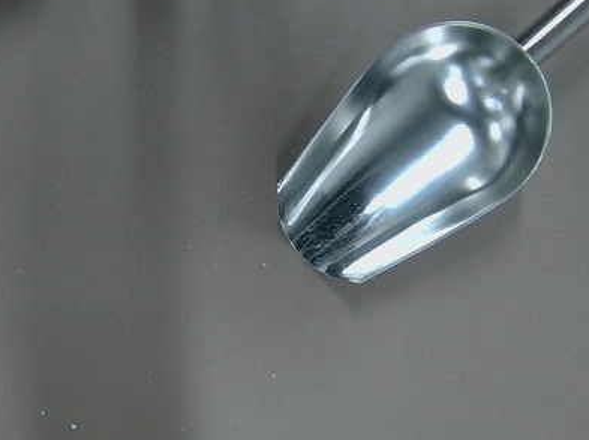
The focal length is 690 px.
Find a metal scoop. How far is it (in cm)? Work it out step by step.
Location: (436, 136)
Endpoints: (430, 25), (546, 141)
Size in the image = sqrt((546 - 430)^2 + (141 - 25)^2) = 164 px
Physical size ≈ 8.1 cm
Depth = focal length * physical size / size in the image = 690 * 8.1 / 164 = 34.1 cm
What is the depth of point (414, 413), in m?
0.39
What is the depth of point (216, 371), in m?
0.40
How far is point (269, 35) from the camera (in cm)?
39.1
